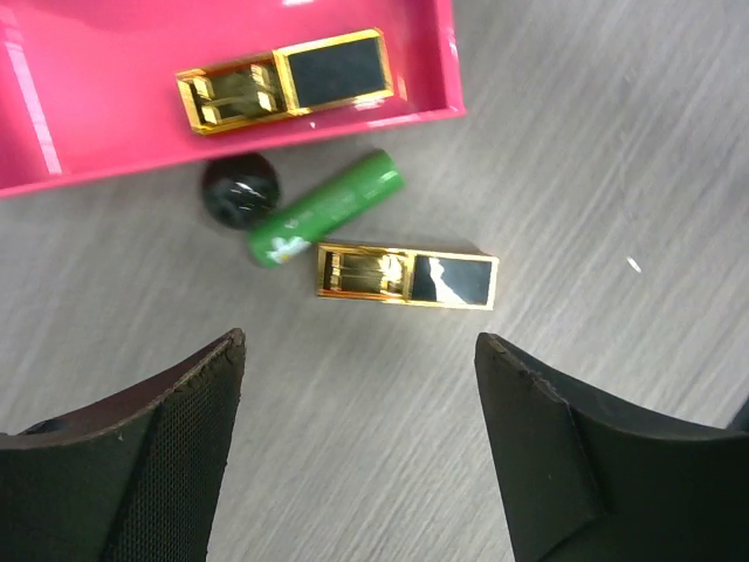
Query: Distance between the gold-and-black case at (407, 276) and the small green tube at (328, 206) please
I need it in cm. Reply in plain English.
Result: The distance separating the gold-and-black case and the small green tube is roughly 4.3 cm.
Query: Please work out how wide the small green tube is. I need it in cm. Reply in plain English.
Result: Width-wise, the small green tube comes in at 1.9 cm.
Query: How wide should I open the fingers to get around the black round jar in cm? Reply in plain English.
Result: The width across the black round jar works out to 2.8 cm.
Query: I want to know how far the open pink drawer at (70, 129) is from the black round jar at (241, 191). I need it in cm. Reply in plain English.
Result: The 3D distance between the open pink drawer and the black round jar comes to 8.5 cm.
